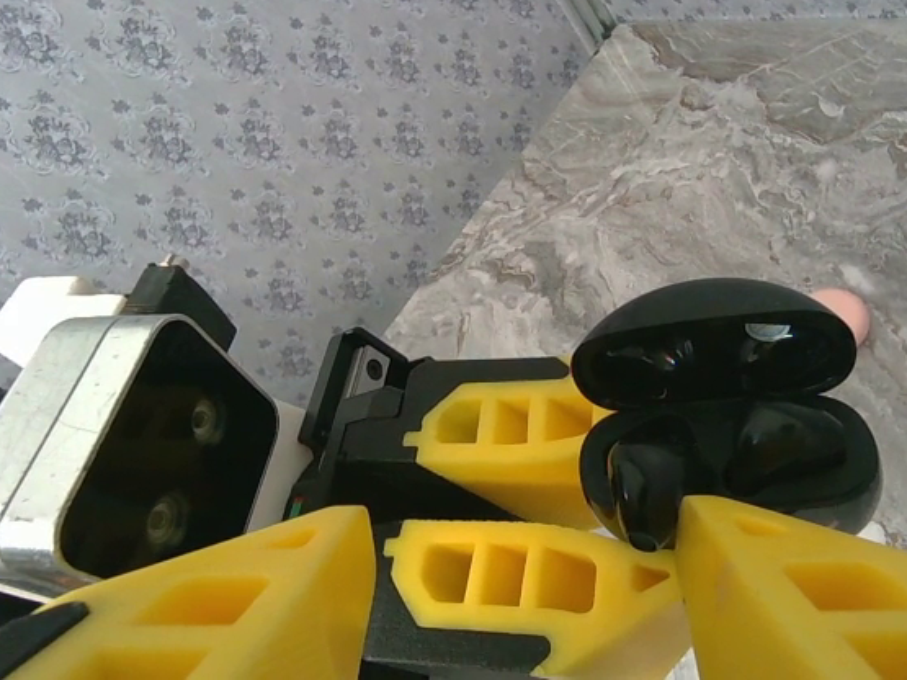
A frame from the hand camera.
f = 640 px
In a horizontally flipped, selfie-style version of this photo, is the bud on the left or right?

left

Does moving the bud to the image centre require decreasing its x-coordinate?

yes

